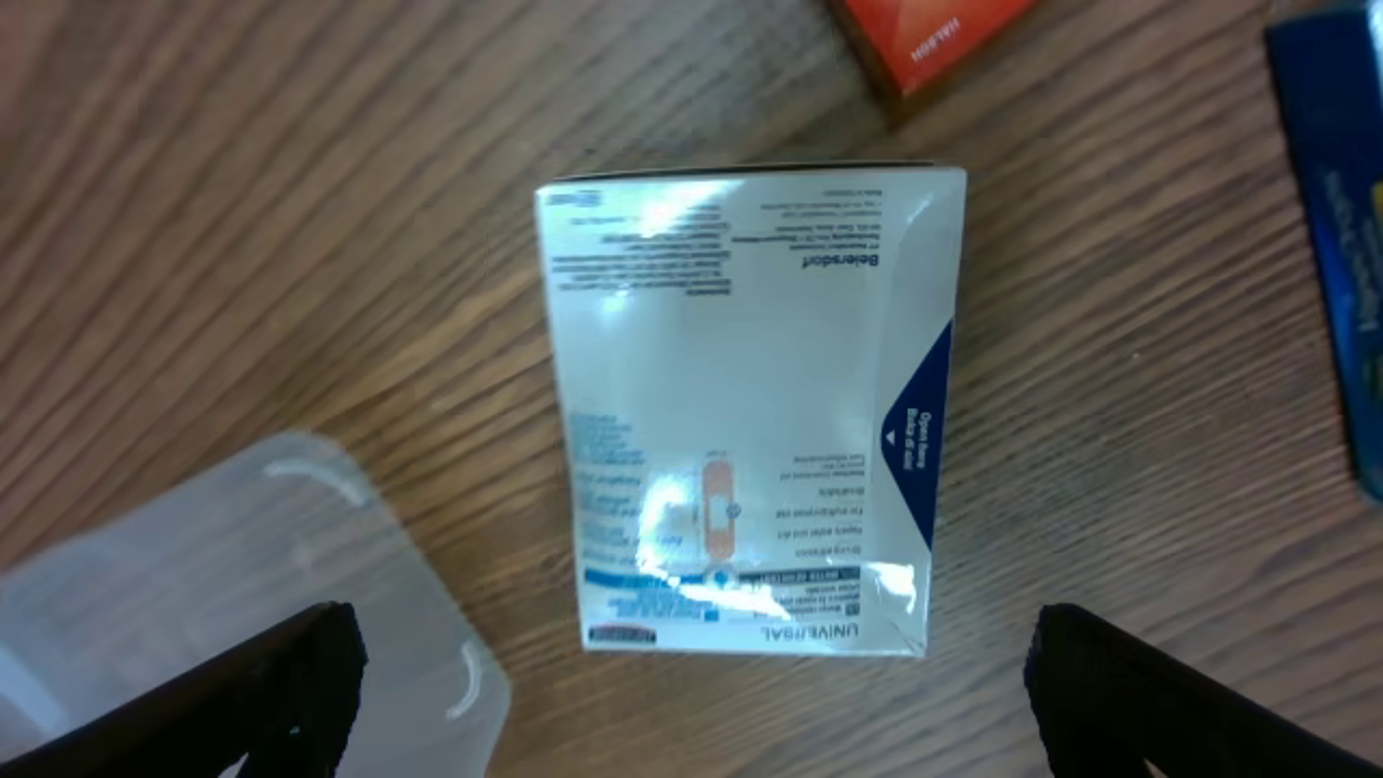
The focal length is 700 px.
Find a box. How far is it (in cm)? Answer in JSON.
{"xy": [750, 282], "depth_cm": 13.5}
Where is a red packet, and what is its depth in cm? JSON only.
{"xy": [919, 33], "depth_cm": 12.2}
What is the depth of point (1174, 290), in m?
0.159
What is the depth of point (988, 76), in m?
0.150
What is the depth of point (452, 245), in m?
0.178
